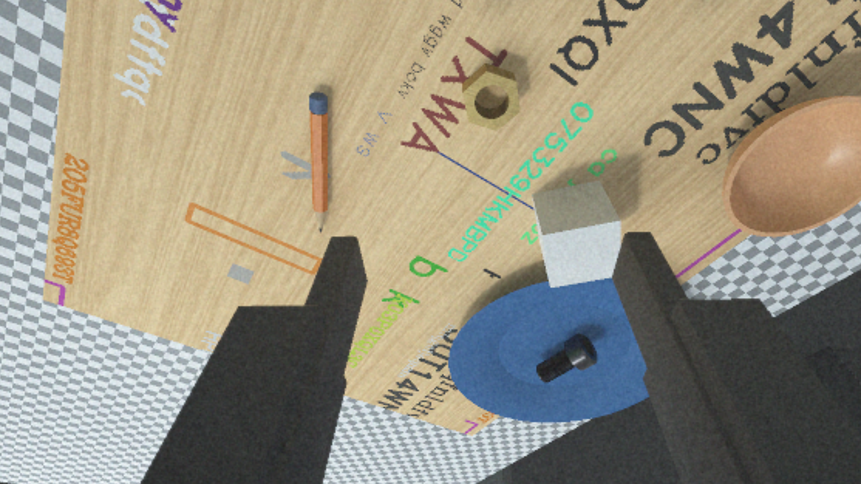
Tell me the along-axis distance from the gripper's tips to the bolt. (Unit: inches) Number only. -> 3.5
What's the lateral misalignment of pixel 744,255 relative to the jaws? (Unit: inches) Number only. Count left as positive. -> -7.1
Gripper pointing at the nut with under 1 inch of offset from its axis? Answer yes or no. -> Yes.
